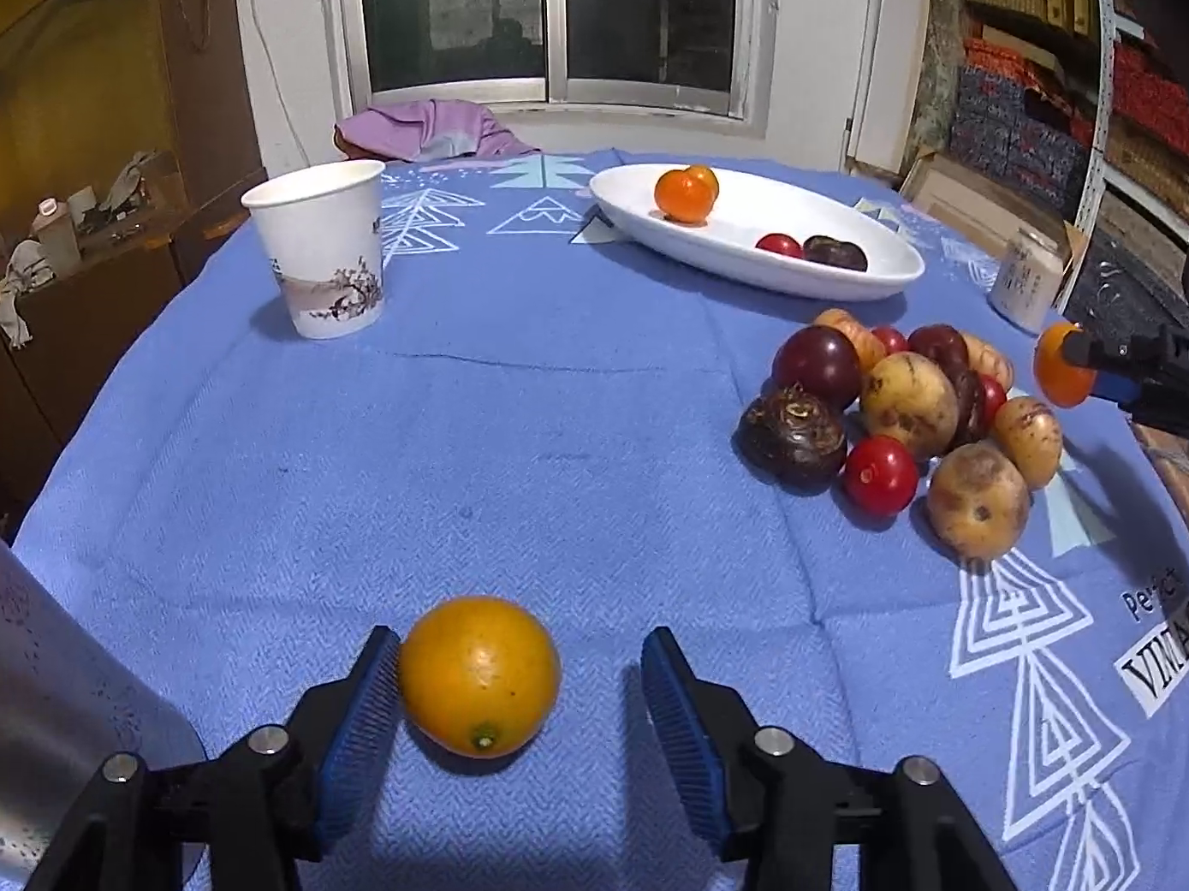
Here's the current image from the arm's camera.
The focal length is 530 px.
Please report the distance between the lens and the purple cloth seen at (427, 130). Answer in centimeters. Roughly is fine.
88 centimeters

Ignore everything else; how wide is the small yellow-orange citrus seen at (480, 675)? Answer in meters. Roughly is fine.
0.03 meters

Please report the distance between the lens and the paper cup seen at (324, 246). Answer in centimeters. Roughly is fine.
21 centimeters

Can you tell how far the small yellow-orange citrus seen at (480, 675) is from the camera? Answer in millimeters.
92 millimeters

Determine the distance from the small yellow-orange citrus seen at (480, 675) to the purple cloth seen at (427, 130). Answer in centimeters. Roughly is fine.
115 centimeters

